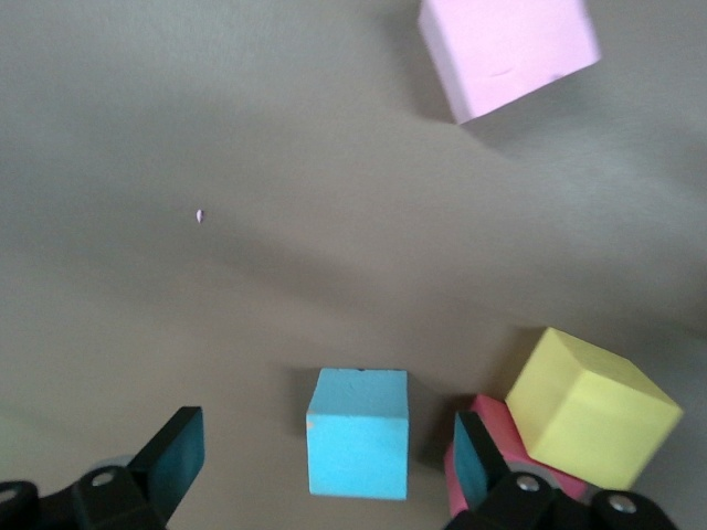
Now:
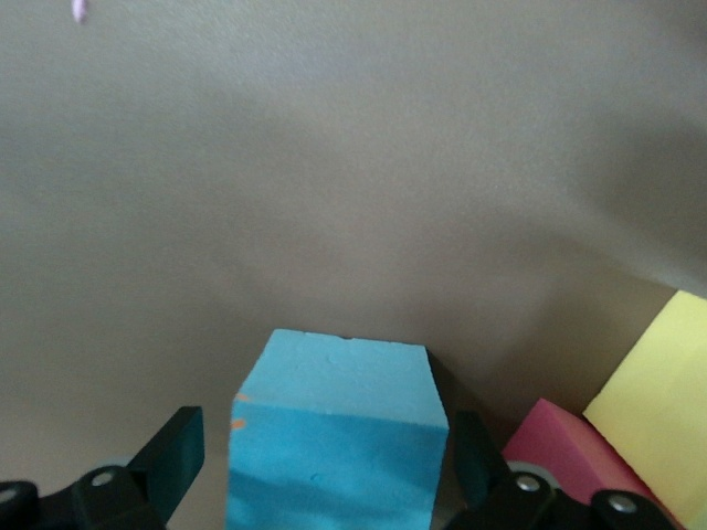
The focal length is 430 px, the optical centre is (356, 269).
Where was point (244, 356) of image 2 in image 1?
[304, 385]
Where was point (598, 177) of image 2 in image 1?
[491, 268]
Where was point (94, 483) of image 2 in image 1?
on the gripper
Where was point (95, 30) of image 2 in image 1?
[204, 225]
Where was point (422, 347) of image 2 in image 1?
[405, 371]
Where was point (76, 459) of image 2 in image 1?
[217, 451]
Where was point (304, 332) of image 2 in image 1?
[336, 370]
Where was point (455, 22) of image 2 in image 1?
[396, 198]
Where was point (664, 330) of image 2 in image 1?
[541, 350]
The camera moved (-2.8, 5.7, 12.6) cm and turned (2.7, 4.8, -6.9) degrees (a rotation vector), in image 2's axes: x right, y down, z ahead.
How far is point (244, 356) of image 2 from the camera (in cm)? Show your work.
Match in image 1: (304, 385)
Lens distortion: small
Corrected for the turn = (304, 385) rotated by (-2.7, -4.8, 6.9) degrees = (251, 399)
Disparity in y = 399 − 356 = 43 px
Pixels from centre = 399 − 269 = 130 px
Depth = (focal length × move down − pixels from centre × move ahead) / disparity = (430 × 5.7 − 130 × 12.6) / 43 = (2451 − 1638) / 43 = 813 / 43 = 18.9 cm
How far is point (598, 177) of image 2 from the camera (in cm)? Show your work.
Match in image 1: (491, 268)
Lens distortion: small
Corrected for the turn = (491, 268) rotated by (-2.7, -4.8, 6.9) degrees = (451, 302)
Disparity in x = 451 − 598 = -147 px
Pixels from centre = 451 − 356 = 95 px
Depth = (focal length × move right − pixels from centre × move ahead) / disparity = (430 × (-2.8) − 95 × 12.6) / (-147) = (-1204 − 1197) / (-147) = -2401 / (-147) = 16.3 cm
